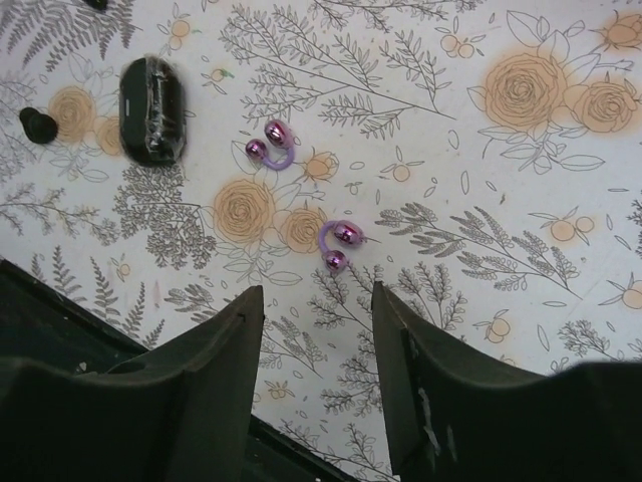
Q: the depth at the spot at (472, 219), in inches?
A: Around 8.4 inches
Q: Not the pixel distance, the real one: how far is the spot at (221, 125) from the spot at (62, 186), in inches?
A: Around 4.9 inches
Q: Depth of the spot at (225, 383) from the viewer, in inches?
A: Around 3.5 inches
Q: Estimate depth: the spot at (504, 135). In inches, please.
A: Around 8.4 inches
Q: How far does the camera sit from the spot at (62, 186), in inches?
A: Around 10.7 inches
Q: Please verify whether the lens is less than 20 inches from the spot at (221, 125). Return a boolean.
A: True
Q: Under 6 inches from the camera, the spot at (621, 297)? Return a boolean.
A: False
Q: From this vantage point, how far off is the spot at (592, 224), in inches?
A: Around 8.0 inches
